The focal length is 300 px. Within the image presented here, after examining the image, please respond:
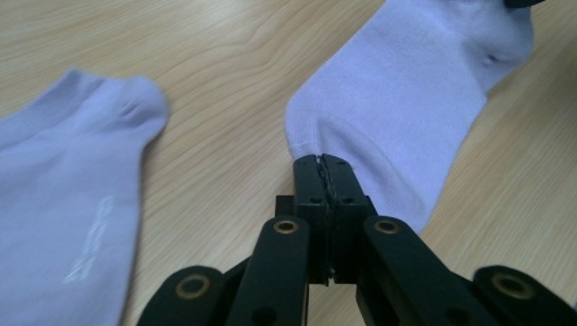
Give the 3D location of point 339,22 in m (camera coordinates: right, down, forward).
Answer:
(0.040, -0.110, 0.230)

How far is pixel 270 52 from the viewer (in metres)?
0.212

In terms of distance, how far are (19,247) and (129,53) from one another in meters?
0.133

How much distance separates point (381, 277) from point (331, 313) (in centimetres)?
9.5

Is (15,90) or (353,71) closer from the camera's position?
(353,71)

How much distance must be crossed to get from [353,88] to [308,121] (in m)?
0.038

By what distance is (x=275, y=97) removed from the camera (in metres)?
0.195

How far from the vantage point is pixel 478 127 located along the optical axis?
0.640ft

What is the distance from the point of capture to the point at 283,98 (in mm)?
195

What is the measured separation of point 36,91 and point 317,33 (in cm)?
19.3

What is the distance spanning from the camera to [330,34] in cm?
22.3

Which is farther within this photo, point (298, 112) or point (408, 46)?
point (408, 46)

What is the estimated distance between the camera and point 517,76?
0.713 feet

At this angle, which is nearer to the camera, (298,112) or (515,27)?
(298,112)

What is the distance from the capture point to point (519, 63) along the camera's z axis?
7.00 inches

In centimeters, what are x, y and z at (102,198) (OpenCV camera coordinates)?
(-9.9, 1.9, 15.6)

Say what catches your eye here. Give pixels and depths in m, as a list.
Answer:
- sock [60,204]: 0.153 m

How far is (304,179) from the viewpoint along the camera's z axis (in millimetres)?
91
